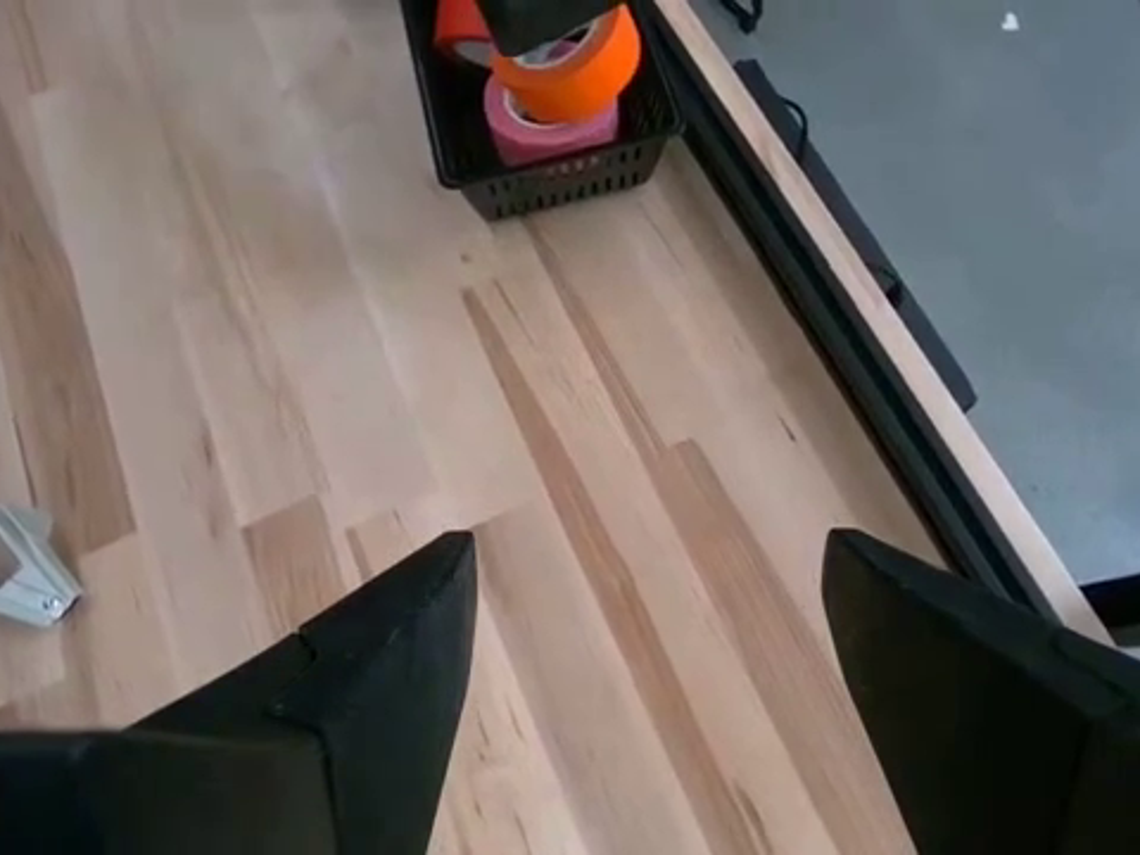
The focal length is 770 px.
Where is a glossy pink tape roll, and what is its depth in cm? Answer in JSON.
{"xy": [530, 141], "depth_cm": 34.6}
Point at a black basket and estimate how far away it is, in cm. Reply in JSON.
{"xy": [509, 191], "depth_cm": 36.2}
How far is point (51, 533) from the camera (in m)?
0.351
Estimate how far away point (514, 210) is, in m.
0.384
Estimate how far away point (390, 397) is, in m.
0.365
